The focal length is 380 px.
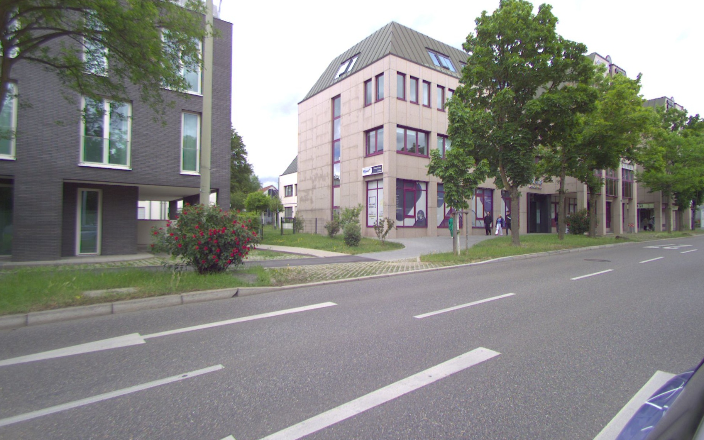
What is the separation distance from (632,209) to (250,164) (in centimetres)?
5066

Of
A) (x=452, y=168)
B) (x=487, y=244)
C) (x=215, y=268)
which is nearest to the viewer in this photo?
(x=215, y=268)

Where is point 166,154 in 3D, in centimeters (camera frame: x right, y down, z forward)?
(-782, -265, 1607)

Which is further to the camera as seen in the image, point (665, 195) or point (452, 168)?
point (665, 195)

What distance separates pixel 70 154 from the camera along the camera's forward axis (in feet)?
46.4

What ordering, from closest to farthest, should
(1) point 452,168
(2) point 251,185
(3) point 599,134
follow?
(1) point 452,168, (3) point 599,134, (2) point 251,185

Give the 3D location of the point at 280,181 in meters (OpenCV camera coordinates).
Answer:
(-11.61, -5.99, 61.62)

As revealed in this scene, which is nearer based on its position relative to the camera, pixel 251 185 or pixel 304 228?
pixel 304 228

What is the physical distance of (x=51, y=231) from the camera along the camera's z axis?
13.8 meters

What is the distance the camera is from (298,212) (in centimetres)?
3300

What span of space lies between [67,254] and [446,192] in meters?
15.3

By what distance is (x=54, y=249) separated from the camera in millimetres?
13876

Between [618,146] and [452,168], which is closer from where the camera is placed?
[452,168]

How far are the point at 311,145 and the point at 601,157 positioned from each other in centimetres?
2070

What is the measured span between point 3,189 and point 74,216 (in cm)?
481

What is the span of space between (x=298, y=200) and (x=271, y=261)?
20.3 m

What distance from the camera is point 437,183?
2579 cm

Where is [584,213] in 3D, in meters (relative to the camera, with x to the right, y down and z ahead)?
(17.32, -0.50, 28.65)

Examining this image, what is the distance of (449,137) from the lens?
14936 millimetres

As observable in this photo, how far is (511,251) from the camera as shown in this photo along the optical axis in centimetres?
1476

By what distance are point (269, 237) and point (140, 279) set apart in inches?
741

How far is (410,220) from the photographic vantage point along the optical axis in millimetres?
24944

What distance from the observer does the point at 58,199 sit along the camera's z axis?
1393 centimetres
